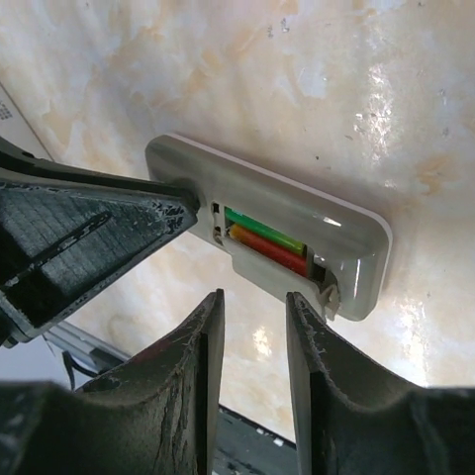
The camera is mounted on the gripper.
Robot, is the green battery under 2 cm from your finger tips?

no

